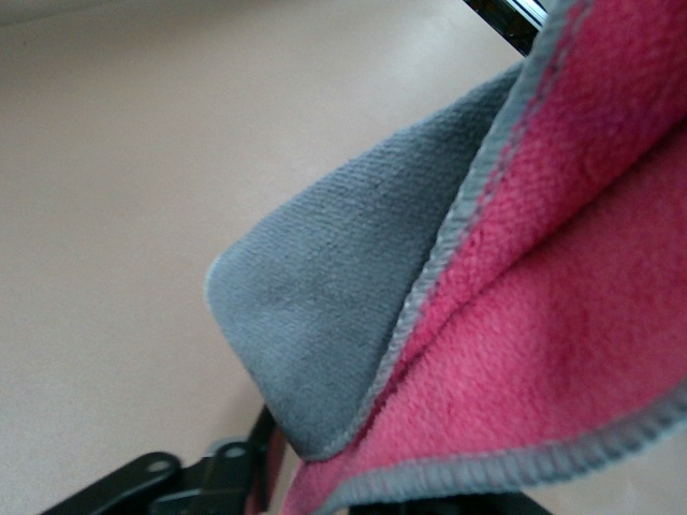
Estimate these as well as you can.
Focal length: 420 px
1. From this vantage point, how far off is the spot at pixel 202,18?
Roughly 589 mm from the viewpoint.
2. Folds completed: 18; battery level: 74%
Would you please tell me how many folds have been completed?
18 folds have been completed.
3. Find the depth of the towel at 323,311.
It's about 99 mm away.
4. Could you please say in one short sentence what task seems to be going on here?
It looks like a cloth is being held or moved, perhaps to fold it or wipe something.
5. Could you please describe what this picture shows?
A soft cloth, pink on one side and grey on the other with grey stitched edging, hangs in front of a plain beige surface, with some black mechanical parts at the edges of the view.
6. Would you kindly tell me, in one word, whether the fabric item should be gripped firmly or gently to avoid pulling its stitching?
Gently
